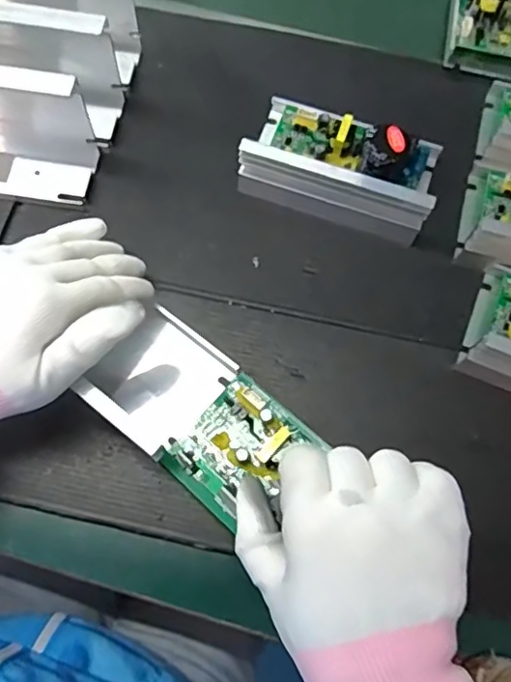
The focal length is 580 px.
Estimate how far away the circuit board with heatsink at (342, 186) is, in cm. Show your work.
Opposite edges: (241, 139), (436, 203)
Real span: about 14.1 cm
Span in the image = sqrt((436 - 241)^2 + (203 - 139)^2) = 205 px
Distance from the camera = focal length * real span / span in the image = 580 * 14.1 / 205 = 39.9 cm
